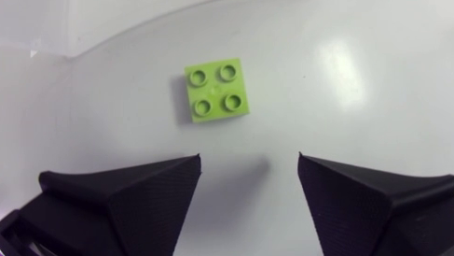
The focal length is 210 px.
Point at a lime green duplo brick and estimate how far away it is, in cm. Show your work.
Pixel: (216, 92)
Endpoints: (188, 95), (244, 85)
Size in the image = √((244 − 188)² + (95 − 85)²) = 57 px
Physical size ≈ 3.0 cm
Depth = focal length × physical size ÷ size in the image = 210 × 3.0 ÷ 57 = 11.1 cm
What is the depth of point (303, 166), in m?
0.094
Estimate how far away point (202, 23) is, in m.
0.131
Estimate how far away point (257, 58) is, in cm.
13.3
